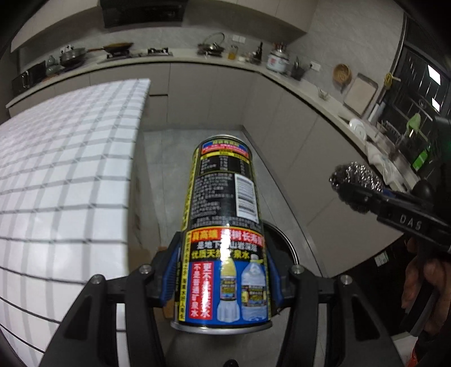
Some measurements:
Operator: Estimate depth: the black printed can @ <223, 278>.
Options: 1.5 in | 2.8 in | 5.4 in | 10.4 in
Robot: 2.8 in
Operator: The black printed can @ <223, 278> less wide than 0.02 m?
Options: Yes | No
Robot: No
